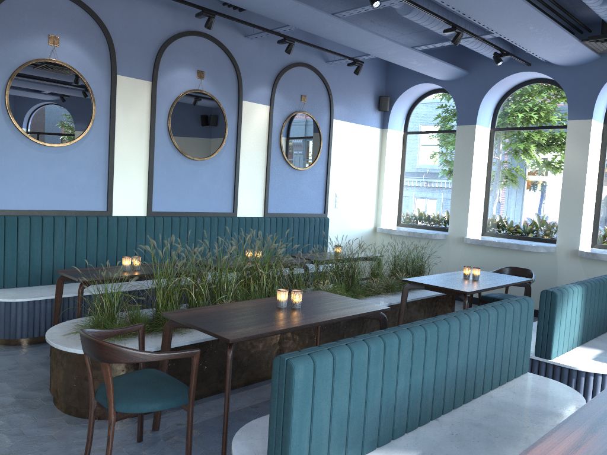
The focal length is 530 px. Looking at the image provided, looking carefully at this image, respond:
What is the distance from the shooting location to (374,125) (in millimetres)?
8910

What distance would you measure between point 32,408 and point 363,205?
6262 millimetres

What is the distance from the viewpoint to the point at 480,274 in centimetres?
577

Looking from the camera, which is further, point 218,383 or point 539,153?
point 539,153

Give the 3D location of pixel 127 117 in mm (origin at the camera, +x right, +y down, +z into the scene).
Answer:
(-1941, -1221, 5806)

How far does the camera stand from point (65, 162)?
5.38 meters

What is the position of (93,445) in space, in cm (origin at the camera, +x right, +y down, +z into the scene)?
(-123, 128, 308)

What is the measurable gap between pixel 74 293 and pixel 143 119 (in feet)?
6.89

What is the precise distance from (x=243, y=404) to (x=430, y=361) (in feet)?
5.69

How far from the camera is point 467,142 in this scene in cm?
796

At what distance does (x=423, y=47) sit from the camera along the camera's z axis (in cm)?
678

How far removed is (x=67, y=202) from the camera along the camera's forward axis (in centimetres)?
543

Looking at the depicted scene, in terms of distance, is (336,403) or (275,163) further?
(275,163)

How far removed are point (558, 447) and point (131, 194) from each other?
202 inches

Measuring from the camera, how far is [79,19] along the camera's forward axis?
5.35 m

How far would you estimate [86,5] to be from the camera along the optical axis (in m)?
5.36

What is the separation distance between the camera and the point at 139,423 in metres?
3.13

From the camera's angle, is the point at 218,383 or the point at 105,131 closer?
the point at 218,383

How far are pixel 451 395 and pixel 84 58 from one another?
481cm

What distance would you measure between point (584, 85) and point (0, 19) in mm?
6721

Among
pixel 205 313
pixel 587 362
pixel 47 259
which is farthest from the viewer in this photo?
pixel 47 259

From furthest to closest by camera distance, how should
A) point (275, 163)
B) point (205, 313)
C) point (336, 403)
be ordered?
point (275, 163)
point (205, 313)
point (336, 403)

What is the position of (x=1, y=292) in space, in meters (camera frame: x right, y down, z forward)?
(-2.79, 0.60, 4.85)
